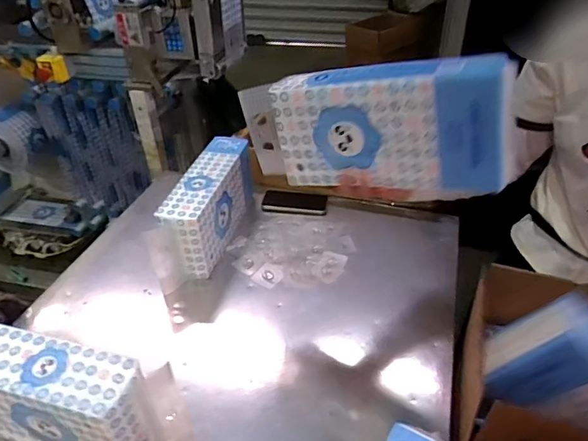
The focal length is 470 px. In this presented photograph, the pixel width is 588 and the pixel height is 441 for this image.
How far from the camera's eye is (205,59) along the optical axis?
1.361 meters

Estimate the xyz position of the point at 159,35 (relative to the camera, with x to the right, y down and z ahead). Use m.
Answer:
(-0.393, -0.544, 1.368)

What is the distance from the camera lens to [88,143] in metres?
1.750

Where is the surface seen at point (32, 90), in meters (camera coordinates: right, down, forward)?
(-0.924, -0.459, 1.648)

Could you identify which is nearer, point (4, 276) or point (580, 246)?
point (580, 246)

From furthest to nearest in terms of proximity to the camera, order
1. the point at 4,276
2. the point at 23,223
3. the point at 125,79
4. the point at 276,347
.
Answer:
1. the point at 23,223
2. the point at 4,276
3. the point at 125,79
4. the point at 276,347

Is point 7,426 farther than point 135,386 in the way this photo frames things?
Yes

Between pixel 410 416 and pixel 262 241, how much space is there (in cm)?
46.9

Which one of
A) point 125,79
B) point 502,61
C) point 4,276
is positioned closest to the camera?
point 502,61

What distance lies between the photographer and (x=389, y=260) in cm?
103.2

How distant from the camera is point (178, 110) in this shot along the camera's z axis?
181.7cm

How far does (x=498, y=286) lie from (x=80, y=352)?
670 mm

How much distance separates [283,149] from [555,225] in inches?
19.22

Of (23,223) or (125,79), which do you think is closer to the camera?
(125,79)

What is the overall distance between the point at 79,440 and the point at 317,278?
0.500 metres

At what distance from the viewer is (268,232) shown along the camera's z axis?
1.076 metres

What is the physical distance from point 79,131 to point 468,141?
5.045ft

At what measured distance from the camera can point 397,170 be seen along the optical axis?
66.4cm

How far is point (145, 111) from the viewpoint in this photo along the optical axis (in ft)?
4.856

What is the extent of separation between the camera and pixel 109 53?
1.452 m

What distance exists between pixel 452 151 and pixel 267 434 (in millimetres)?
496

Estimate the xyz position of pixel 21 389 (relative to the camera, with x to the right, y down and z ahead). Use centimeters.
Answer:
(-34.9, 21.6, 59.7)

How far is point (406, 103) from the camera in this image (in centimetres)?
60.2
